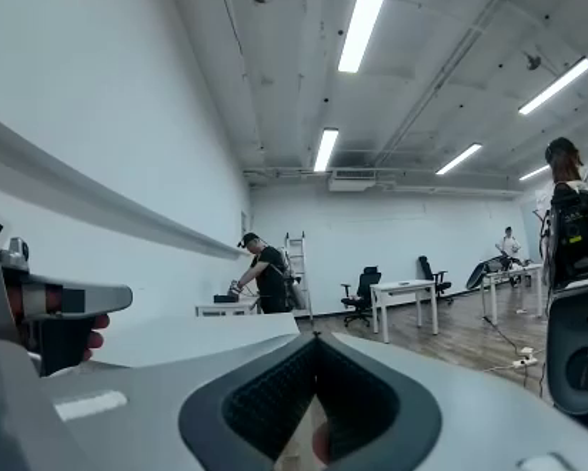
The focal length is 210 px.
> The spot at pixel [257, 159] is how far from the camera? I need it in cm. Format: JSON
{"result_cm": 389.5}
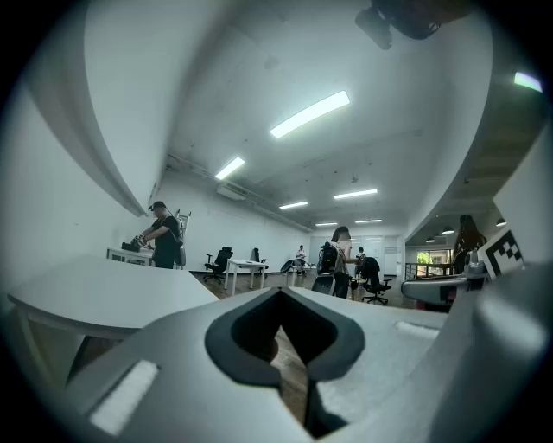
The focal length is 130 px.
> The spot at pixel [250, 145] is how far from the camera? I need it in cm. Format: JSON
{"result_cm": 268.6}
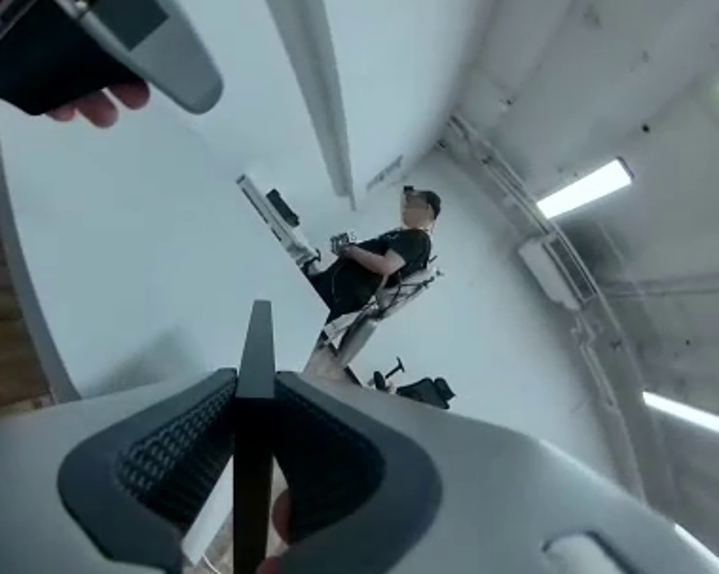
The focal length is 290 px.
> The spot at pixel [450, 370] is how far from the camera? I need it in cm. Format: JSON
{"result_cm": 390.7}
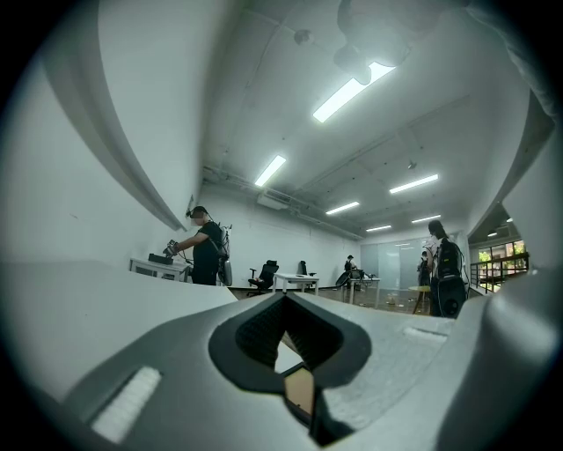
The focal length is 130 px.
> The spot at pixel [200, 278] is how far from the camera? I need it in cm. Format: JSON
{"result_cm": 139.4}
